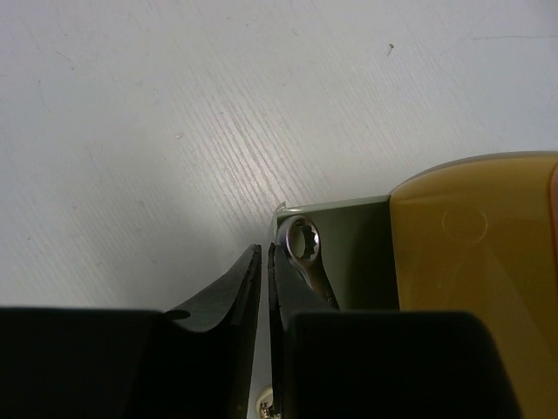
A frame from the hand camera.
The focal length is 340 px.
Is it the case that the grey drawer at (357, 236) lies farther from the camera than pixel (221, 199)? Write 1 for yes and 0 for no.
0

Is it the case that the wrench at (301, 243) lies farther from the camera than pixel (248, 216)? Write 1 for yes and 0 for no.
0

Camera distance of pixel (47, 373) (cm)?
3.1cm

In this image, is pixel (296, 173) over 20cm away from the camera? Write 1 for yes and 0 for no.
1

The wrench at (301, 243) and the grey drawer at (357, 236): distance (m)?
0.029m

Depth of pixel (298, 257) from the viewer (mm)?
148mm

